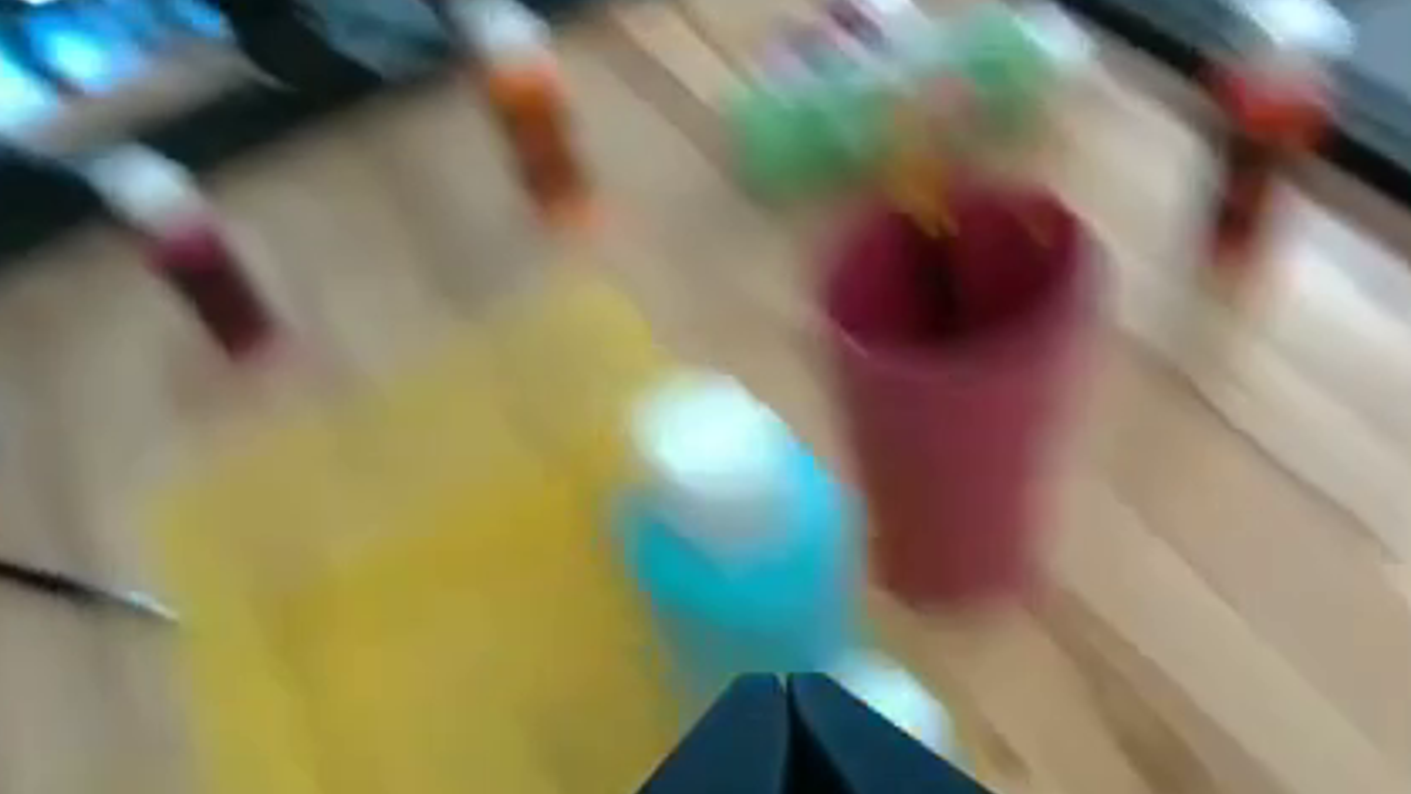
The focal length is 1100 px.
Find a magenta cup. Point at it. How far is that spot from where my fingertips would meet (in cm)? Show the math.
Where the fingertips would meet: at (805, 729), depth ≈ 10.9 cm
Magenta cup: at (956, 312), depth ≈ 32.9 cm
Forward = object depth - fingertip depth = 32.9 - 10.9 = 22.0 cm
Right of the fingertips ≈ 6.7 cm
Down from the fingertips ≈ -8.7 cm
Total distance = √(forward² + right² + down²) = √(22.0² + 6.7² + (-8.7)²) = 24.6 cm
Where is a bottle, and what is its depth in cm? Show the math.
Position in the image: (730, 522)
Edge pixels: (632, 576), (838, 484)
Apparent span = √((838 - 632)² + (576 - 484)²) = 226 px
Physical span ≈ 4.8 cm
Depth = focal length × physical span / apparent span = 1100 × 4.8 / 226 = 23.4 cm
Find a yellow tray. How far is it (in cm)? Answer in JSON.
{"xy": [430, 704], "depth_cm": 38.9}
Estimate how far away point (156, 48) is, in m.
0.717
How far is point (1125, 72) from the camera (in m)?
0.527
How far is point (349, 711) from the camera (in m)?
0.394
